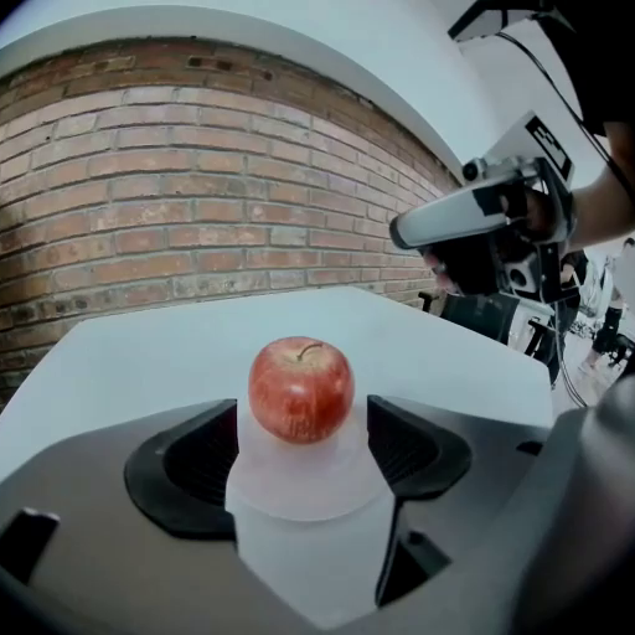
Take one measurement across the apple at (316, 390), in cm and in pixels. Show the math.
True size ≈ 6.4 cm
Edges: (248, 390), (354, 390)
Size in the image = 354 - 248 = 106 px
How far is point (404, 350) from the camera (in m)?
0.270
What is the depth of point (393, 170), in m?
0.581
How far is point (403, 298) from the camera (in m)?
0.888
